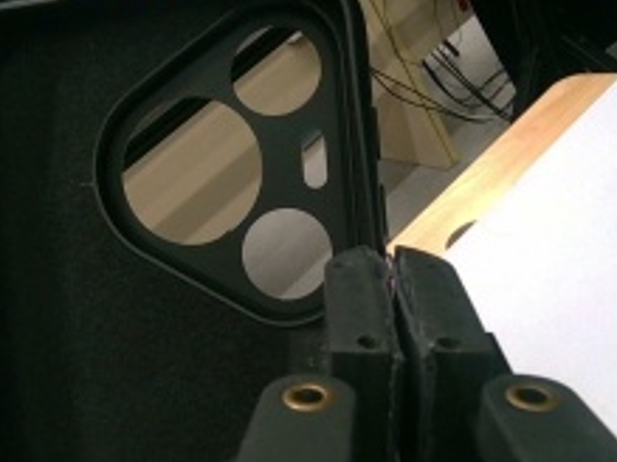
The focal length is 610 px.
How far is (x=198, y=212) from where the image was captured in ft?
5.057

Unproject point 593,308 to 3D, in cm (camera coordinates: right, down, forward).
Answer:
(18.6, 5.1, 39.1)

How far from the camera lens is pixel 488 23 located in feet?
4.794

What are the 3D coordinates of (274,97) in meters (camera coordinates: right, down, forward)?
(-0.083, -0.332, 1.548)

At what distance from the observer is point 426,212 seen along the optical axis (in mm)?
618

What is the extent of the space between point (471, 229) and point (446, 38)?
1.384 meters

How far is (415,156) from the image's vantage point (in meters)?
1.971

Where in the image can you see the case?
[77, 336]

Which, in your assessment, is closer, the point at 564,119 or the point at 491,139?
the point at 564,119

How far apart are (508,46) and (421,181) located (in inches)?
20.54

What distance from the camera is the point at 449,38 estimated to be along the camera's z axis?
1780mm

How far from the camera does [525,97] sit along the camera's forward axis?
153.1 centimetres

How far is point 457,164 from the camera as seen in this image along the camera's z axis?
1867 millimetres

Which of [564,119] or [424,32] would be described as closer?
[564,119]

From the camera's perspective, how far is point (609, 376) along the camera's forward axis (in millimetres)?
347

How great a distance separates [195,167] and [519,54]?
0.846 metres

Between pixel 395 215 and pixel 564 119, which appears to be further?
pixel 395 215

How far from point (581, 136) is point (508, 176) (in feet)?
0.256
